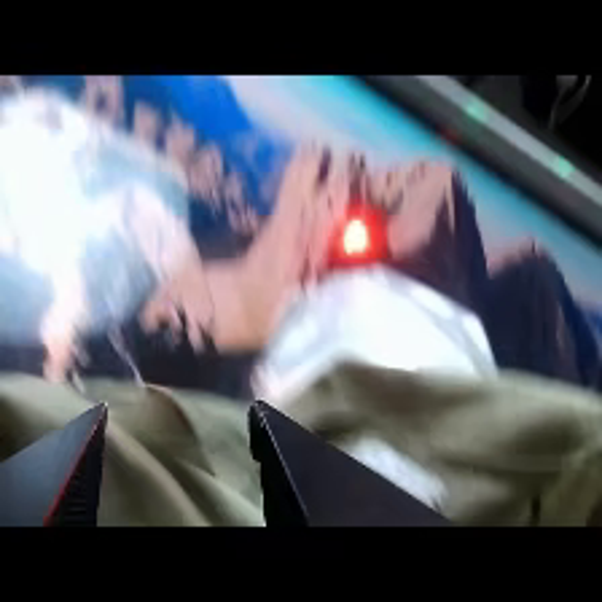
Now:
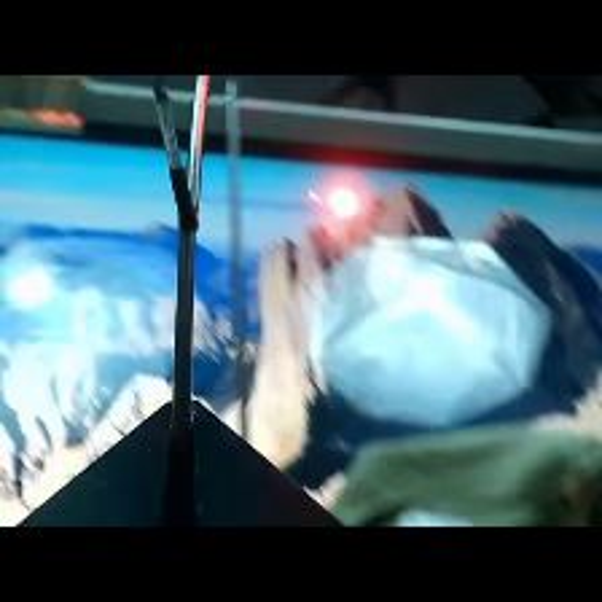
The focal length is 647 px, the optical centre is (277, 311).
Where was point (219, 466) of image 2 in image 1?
on the gripper
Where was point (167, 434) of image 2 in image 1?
on the gripper
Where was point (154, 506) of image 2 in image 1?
on the gripper
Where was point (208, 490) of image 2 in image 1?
on the gripper
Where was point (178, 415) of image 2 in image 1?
on the gripper
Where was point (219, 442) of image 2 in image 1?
on the gripper
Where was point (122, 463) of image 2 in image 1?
on the gripper
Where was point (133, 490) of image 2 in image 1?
on the gripper
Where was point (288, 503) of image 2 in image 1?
on the gripper
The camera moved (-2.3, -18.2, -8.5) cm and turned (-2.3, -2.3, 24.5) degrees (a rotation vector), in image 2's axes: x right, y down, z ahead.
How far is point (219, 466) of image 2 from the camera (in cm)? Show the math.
Match in image 1: it moves with the camera, so can't triangulate
Depth by eye ≈ 12.1 cm
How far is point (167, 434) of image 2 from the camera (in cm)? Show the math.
Match in image 1: it moves with the camera, so can't triangulate
Depth by eye ≈ 13.8 cm
